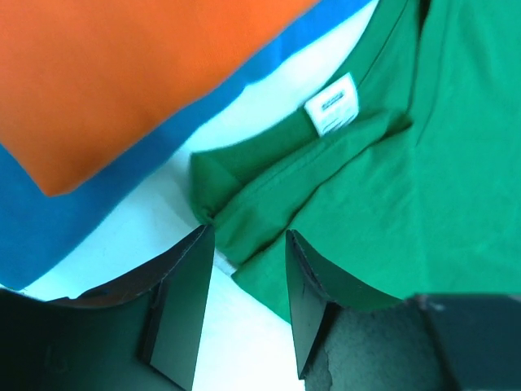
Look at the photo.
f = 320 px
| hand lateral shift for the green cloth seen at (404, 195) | 11.0 centimeters right |
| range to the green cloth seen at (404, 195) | 23.2 centimeters |
